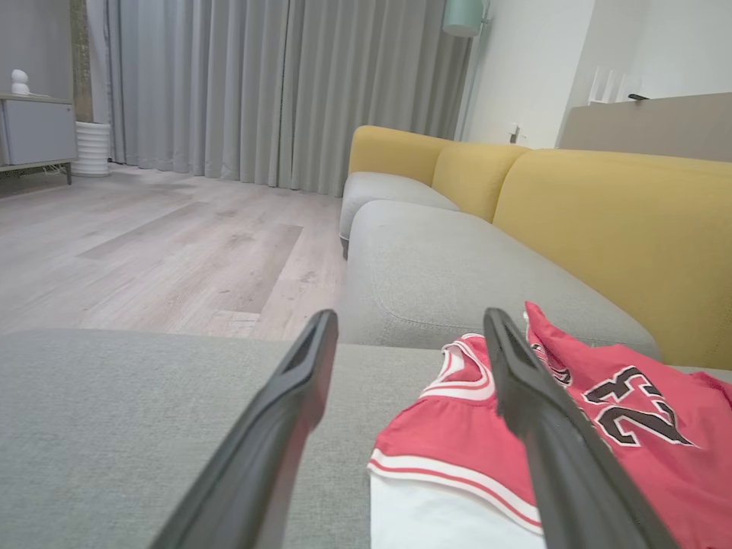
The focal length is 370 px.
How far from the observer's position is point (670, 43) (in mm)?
1401

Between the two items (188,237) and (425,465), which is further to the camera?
(188,237)

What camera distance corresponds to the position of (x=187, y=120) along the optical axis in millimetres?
3381

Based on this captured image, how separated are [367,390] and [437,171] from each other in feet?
8.27

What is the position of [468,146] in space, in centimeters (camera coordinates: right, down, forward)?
(59.1, -73.8, 212.3)

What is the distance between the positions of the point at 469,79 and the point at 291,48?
153.0 centimetres

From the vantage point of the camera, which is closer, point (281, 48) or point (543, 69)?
point (543, 69)

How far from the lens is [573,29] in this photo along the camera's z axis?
1.67 meters

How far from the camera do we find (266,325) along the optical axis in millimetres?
1161

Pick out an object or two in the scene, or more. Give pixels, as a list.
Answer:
- jersey [606,427]

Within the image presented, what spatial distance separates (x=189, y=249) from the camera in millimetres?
1683

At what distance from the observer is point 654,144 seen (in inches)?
44.62

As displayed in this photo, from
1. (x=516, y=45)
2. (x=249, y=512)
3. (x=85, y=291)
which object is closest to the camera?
(x=249, y=512)

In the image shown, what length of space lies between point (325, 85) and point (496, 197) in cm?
233.2

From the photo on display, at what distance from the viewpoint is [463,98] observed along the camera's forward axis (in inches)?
131.96

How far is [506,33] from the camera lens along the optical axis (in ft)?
8.21

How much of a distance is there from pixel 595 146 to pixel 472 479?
1.65 metres

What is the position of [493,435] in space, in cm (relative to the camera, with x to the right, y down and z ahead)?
(9.5, 12.0, 26.4)
